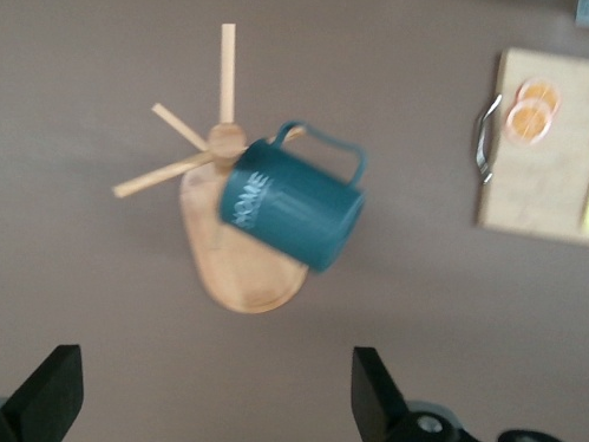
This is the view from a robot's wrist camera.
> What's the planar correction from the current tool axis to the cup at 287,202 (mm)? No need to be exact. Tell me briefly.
Shift 41 mm to the right and 45 mm up.
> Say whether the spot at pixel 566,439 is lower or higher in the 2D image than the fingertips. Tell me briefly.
The spot at pixel 566,439 is lower in the 2D image.
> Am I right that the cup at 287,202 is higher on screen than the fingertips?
Yes.
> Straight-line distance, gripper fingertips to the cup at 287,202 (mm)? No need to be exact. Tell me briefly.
The gap is 195 mm.
